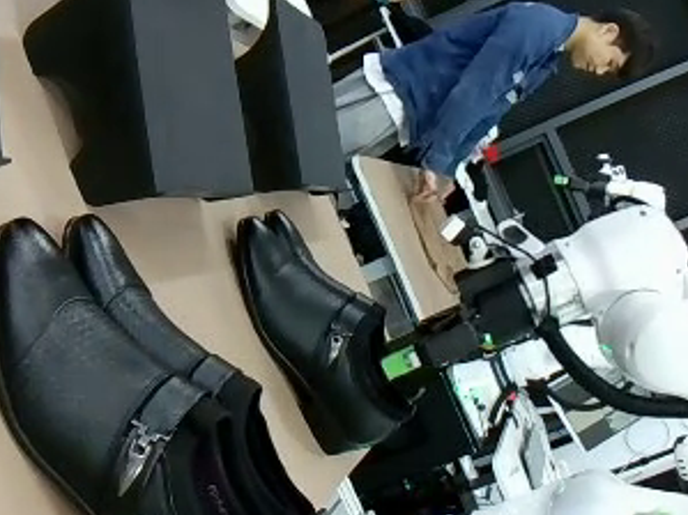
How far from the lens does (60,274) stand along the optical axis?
19.32 inches

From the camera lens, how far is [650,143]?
4757mm

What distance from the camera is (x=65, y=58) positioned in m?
0.632

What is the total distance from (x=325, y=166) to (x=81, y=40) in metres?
0.497

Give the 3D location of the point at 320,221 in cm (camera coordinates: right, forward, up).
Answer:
(-3.4, 120.6, 5.2)

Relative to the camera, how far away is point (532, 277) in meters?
0.850

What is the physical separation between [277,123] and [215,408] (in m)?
0.568

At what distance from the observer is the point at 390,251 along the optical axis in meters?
2.106

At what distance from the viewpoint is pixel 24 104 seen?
0.602 meters

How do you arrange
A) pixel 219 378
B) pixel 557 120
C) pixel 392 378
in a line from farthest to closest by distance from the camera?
pixel 557 120, pixel 392 378, pixel 219 378

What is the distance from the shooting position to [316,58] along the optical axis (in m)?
1.108

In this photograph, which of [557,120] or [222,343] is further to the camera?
[557,120]

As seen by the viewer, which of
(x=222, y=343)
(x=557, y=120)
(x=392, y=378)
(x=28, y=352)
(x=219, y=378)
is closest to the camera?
(x=28, y=352)

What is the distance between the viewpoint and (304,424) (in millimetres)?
848

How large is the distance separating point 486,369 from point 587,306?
1.514 metres

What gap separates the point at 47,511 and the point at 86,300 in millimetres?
131

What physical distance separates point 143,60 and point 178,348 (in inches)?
9.00

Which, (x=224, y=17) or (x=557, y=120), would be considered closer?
(x=224, y=17)

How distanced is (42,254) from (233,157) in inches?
12.64

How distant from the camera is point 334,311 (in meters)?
0.857

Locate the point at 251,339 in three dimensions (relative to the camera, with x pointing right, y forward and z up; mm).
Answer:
(-91, 817, -80)

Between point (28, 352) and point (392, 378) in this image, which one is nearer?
point (28, 352)

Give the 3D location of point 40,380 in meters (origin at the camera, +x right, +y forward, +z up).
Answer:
(-0.171, 0.444, -0.067)
